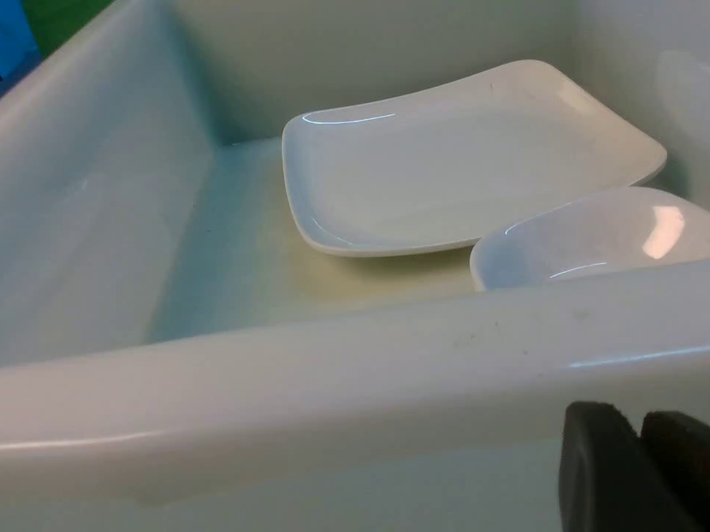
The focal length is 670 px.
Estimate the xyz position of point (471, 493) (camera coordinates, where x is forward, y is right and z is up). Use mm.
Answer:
(142, 25, -49)

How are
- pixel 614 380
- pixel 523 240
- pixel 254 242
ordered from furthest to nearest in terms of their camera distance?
pixel 254 242, pixel 523 240, pixel 614 380

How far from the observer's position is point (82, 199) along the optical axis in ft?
1.17

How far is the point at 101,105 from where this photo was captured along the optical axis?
39.8 centimetres

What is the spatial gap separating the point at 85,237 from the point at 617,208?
27.5 centimetres

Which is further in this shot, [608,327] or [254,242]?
[254,242]

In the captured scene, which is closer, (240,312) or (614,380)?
(614,380)

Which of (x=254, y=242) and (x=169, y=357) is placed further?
(x=254, y=242)

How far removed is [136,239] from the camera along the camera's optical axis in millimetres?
407

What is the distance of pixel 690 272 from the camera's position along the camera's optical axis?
0.448 feet

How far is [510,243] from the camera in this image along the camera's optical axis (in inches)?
13.01

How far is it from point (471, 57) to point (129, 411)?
1.672ft

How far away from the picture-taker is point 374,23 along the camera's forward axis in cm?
55.4

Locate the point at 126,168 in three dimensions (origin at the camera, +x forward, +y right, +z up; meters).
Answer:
(0.413, -0.138, 0.059)

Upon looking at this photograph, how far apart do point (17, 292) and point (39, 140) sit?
82 millimetres

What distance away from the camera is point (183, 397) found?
0.14 metres

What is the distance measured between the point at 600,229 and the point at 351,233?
14.3 centimetres

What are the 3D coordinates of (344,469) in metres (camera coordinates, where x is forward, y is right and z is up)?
(0.135, -0.002, -0.041)

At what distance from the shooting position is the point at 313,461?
13.3 cm

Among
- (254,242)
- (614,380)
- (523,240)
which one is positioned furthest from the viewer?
(254,242)

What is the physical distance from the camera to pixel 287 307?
395mm

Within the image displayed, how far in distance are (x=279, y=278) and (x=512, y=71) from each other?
28.1 cm

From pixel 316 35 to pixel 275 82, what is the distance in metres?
0.05
